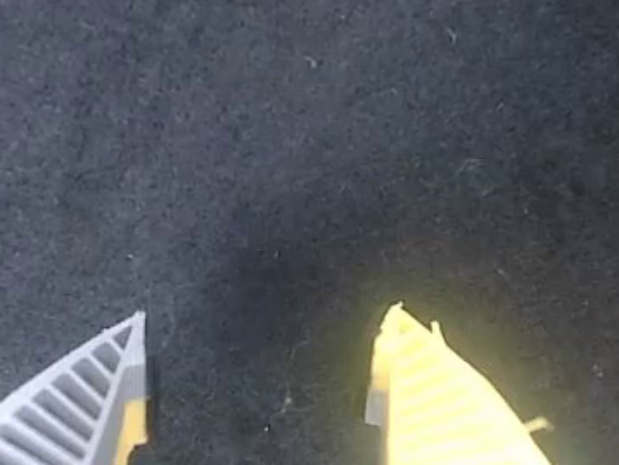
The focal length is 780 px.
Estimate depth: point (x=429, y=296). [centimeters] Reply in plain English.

Measured from the camera, point (x=429, y=296) is 15.1 centimeters away.

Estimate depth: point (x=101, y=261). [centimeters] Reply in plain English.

Measured from the camera, point (x=101, y=261) is 14.0 centimeters away.

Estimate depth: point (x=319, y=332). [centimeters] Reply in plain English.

Measured from the camera, point (x=319, y=332) is 15.1 centimeters away.

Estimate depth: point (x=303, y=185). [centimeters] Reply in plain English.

Measured from the camera, point (x=303, y=185) is 13.9 centimeters away.

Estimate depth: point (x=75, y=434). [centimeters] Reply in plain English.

Measured from the camera, point (x=75, y=434) is 10.1 centimeters away.

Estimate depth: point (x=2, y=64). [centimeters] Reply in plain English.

Measured from the camera, point (x=2, y=64) is 12.5 centimeters away.

